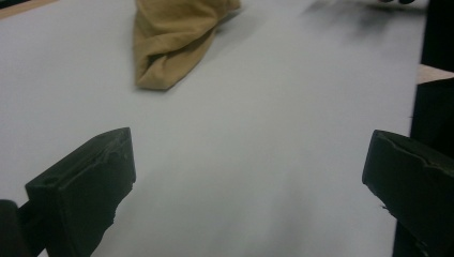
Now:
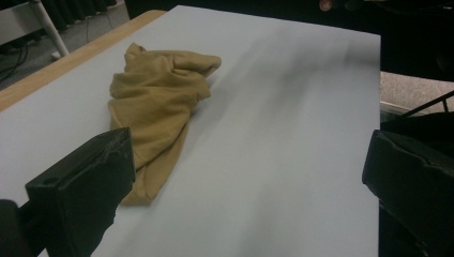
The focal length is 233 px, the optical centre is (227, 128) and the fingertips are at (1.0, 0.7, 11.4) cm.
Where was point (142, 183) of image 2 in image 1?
[161, 68]
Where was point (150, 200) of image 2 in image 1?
[167, 87]
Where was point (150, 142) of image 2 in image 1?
[174, 33]
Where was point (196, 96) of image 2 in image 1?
[226, 3]
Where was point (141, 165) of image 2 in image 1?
[163, 52]
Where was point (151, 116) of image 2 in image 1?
[178, 9]
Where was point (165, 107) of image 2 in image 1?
[193, 3]
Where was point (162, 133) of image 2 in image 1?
[187, 27]
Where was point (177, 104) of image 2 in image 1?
[205, 4]
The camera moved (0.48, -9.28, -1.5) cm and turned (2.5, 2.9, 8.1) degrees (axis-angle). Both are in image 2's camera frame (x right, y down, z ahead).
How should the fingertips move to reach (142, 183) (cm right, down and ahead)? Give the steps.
In image 1: (161, 68)
Lens distortion: small
With the camera's turn undone = (161, 68) rotated by (-2.5, -2.9, -8.1) degrees = (142, 89)
Disparity in y = 89 - 183 = -94 px
Pixels from centre = 89 - 128 = -39 px
Depth = (focal length * move down - pixels from centre * move ahead) / disparity = (233 * (-9.28) - (-39) * (-1.5)) / (-94) = (-2162.24 - 58.5) / (-94) = -2220.74 / (-94) = 23.6 cm
Right of the camera = (x - centre x) * depth / focal length = (142 - 227) * 23.6 / 233 = -8.6 cm
Down from the camera = (y - centre y) * depth / focal length = (183 - 128) * 23.6 / 233 = 5.6 cm
Offset = (right, down, depth) - fingertips = (-8.6, 5.6, 23.6) - (1.0, 0.7, 11.4) = (-9.6, 4.9, 12.2) cm
If I closed now, would that point be between the fingertips? no
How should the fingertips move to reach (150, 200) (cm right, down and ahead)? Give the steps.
In image 1: (167, 87)
Lens distortion: small
With the camera's turn undone = (167, 87) rotated by (-2.5, -2.9, -8.1) degrees = (150, 107)
Disparity in y = 107 - 200 = -93 px
Pixels from centre = 107 - 128 = -21 px
Depth = (focal length * move down - pixels from centre * move ahead) / disparity = (233 * (-9.28) - (-21) * (-1.5)) / (-93) = (-2162.24 - 31.5) / (-93) = -2193.74 / (-93) = 23.6 cm
Right of the camera = (x - centre x) * depth / focal length = (150 - 227) * 23.6 / 233 = -7.8 cm
Down from the camera = (y - centre y) * depth / focal length = (200 - 128) * 23.6 / 233 = 7.3 cm
Offset = (right, down, depth) - fingertips = (-7.8, 7.3, 23.6) - (1.0, 0.7, 11.4) = (-8.8, 6.6, 12.2) cm
If I closed now, would that point be between the fingertips? no
